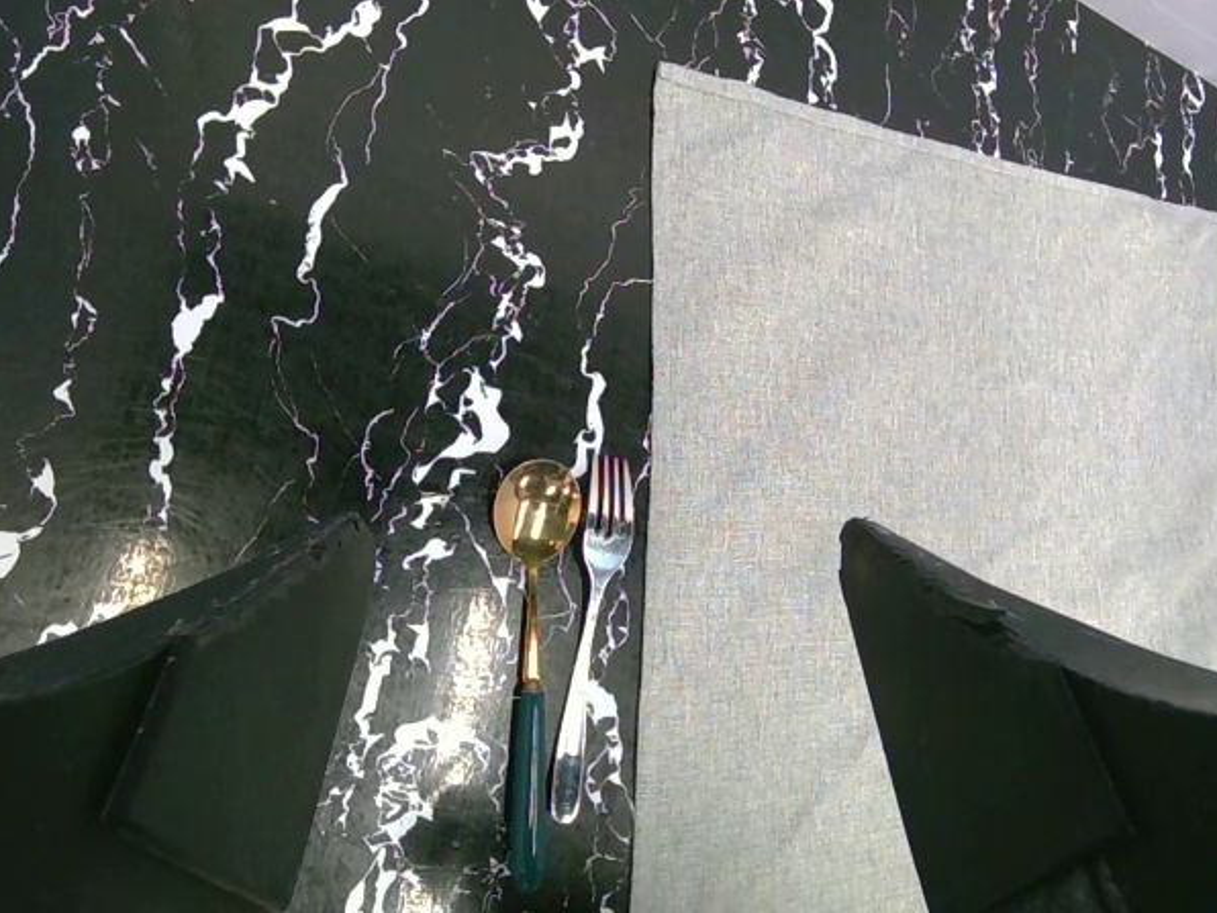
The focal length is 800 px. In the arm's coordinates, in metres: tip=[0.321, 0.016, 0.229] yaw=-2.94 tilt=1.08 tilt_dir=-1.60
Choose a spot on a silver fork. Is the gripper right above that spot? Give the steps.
Silver fork: at (611, 513)
Where the gripper would land: (421, 547)
Error right in the picture ≈ 0.085 m
Error up in the picture ≈ 0.017 m
Picture right, in the arm's axes = (cos(yaw), sin(yaw)) = (cos(-2.94), sin(-2.94)) = (-0.980, -0.200)
Picture up, in the arm's axes = (-sin(yaw), cos(yaw)) = (0.200, -0.980)
Move = error right × picture right + error up × picture up = 0.085 × (-0.980, -0.200) + 0.017 × (0.200, -0.980) = (-0.080, -0.034) m
Goal = tip + move = (0.321, 0.016) + (-0.080, -0.034) = (0.241, -0.018) m
Length of the move = √((-0.080)² + (-0.034)²) = 0.087 m
Lined up (within 0.02 m)? 0.087 ≥ 0.02, so no
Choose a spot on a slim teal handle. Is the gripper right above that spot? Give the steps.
Slim teal handle: at (529, 699)
Where the gripper would land: (421, 547)
Error right in the picture ≈ 0.049 m
Error up in the picture ≈ -0.066 m
Picture right, in the arm's axes = (cos(yaw), sin(yaw)) = (cos(-2.94), sin(-2.94)) = (-0.980, -0.200)
Picture up, in the arm's axes = (-sin(yaw), cos(yaw)) = (0.200, -0.980)
Move = error right × picture right + error up × picture up = 0.049 × (-0.980, -0.200) + (-0.066) × (0.200, -0.980) = (-0.061, 0.055) m
Goal = tip + move = (0.321, 0.016) + (-0.061, 0.055) = (0.260, 0.071) m
Length of the move = √((-0.061)² + 0.055²) = 0.082 m
Lined up (within 0.02 m)? 0.082 ≥ 0.02, so no
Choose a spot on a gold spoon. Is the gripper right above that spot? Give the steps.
Gold spoon: at (540, 499)
Where the gripper would land: (421, 547)
Error right in the picture ≈ 0.046 m
Error up in the picture ≈ 0.021 m
Picture right, in the arm's axes = (cos(yaw), sin(yaw)) = (cos(-2.94), sin(-2.94)) = (-0.980, -0.200)
Picture up, in the arm's axes = (-sin(yaw), cos(yaw)) = (0.200, -0.980)
Move = error right × picture right + error up × picture up = 0.046 × (-0.980, -0.200) + 0.021 × (0.200, -0.980) = (-0.041, -0.030) m
Goal = tip + move = (0.321, 0.016) + (-0.041, -0.030) = (0.280, -0.014) m
Length of the move = √((-0.041)² + (-0.030)²) = 0.051 m
Lined up (within 0.02 m)? 0.051 ≥ 0.02, so no
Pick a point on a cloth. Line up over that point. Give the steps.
Cloth: at (975, 352)
Where the gripper would land: (421, 547)
Error right in the picture ≈ 0.328 m
Error up in the picture ≈ 0.123 m
Picture right, in the arm's axes = (cos(yaw), sin(yaw)) = (cos(-2.94), sin(-2.94)) = (-0.980, -0.200)
Picture up, in the arm's axes = (-sin(yaw), cos(yaw)) = (0.200, -0.980)
Move = error right × picture right + error up × picture up = 0.328 × (-0.980, -0.200) + 0.123 × (0.200, -0.980) = (-0.297, -0.186) m
Goal = tip + move = (0.321, 0.016) + (-0.297, -0.186) = (0.024, -0.170) m
Length of the move = √((-0.297)² + (-0.186)²) = 0.350 m
Lined up before moving (within 0.02 m)? 0.350 ≥ 0.02, so no
